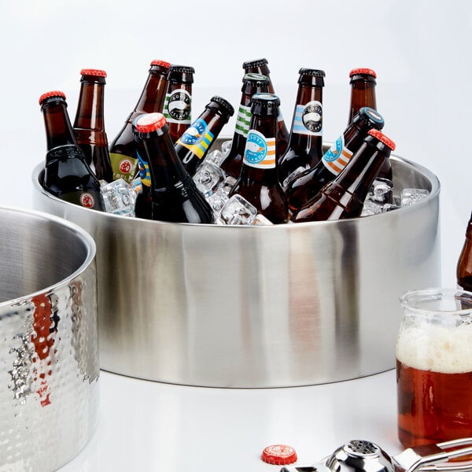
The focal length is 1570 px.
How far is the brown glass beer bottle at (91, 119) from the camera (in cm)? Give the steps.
Opposite edges: (92, 68), (100, 183)
Physical size ≈ 12.4 cm
Apparent size = √((100 - 92)² + (183 - 68)²) = 115 px
Depth = focal length × physical size / apparent size = 1570 × 12.4 / 115 = 169.3 cm
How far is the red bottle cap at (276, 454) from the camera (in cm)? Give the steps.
Opposite edges: (260, 456), (297, 455)
Physical size ≈ 3.1 cm
Apparent size = √((297 - 260)² + (456 - 455)²) = 37 px
Depth = focal length × physical size / apparent size = 1570 × 3.1 / 37 = 131.5 cm
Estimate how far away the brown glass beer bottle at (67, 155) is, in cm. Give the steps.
Opposite edges: (49, 91), (96, 210)
Physical size ≈ 13.1 cm
Apparent size = √((96 - 49)² + (210 - 91)²) = 128 px
Depth = focal length × physical size / apparent size = 1570 × 13.1 / 128 = 160.7 cm
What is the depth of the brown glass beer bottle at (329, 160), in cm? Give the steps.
Opposite edges: (378, 112), (288, 206)
Physical size ≈ 13.0 cm
Apparent size = √((378 - 288)² + (206 - 112)²) = 130 px
Depth = focal length × physical size / apparent size = 1570 × 13.0 / 130 = 157.0 cm
